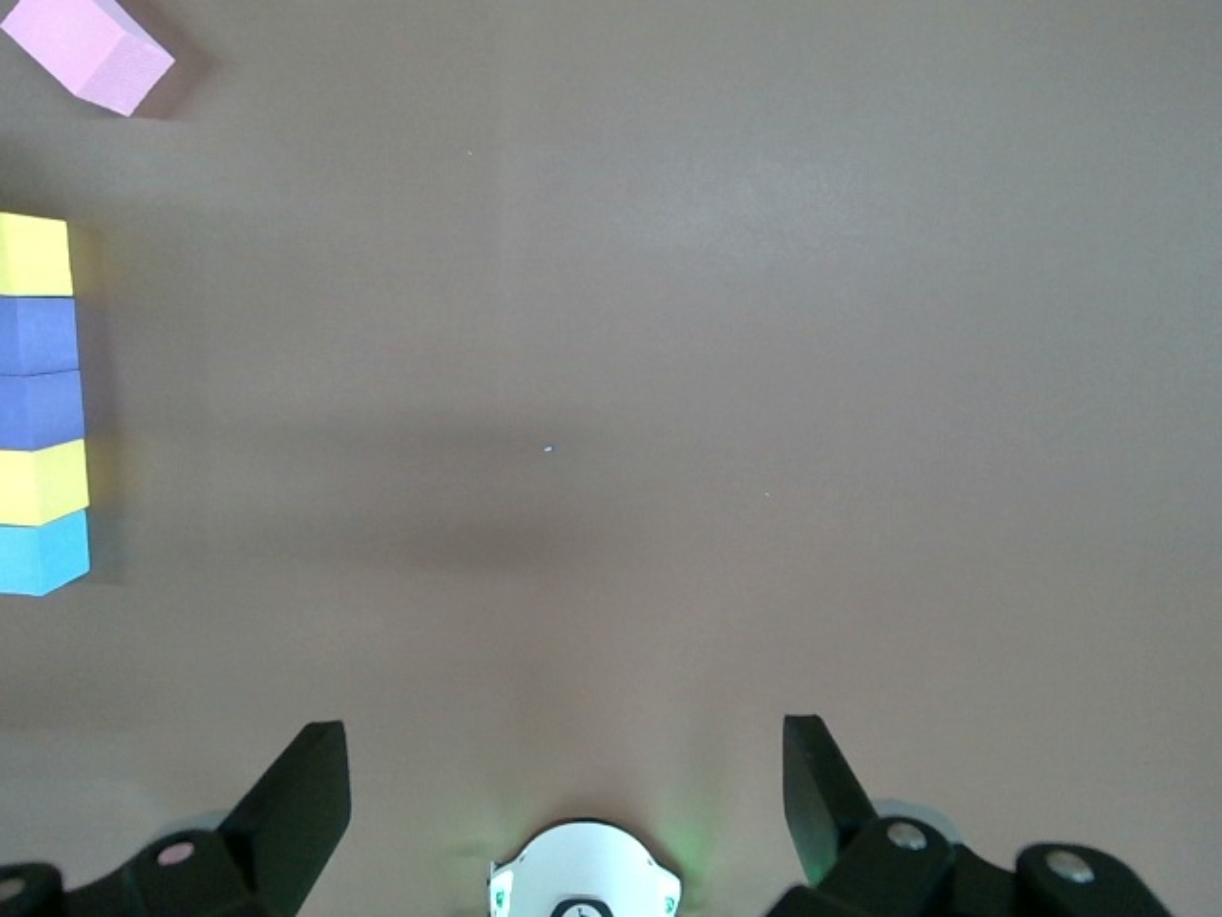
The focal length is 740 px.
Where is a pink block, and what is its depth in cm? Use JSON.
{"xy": [90, 46], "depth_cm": 51.5}
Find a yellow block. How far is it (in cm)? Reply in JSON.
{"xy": [44, 486], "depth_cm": 59.6}
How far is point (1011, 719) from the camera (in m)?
0.698
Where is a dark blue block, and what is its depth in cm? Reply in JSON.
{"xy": [41, 405], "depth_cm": 58.6}
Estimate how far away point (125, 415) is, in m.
0.634
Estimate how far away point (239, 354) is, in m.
0.622
